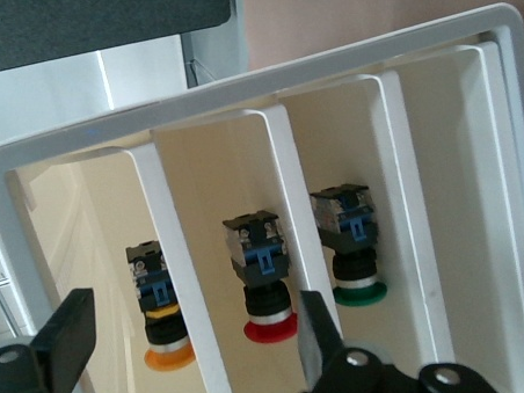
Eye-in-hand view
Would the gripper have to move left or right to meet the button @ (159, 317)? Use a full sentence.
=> Aligning the TCP with the button @ (159, 317) requires a shift to the left.
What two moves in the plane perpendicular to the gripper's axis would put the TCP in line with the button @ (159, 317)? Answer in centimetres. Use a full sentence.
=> The alignment correction needed for the button @ (159, 317) in the gripper frame is 2.9 cm to the left and 4.9 cm down.
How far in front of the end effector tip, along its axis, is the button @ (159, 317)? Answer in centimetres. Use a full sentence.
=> The gripper's remaining advance to be level with the button @ (159, 317) is 10.9 cm.
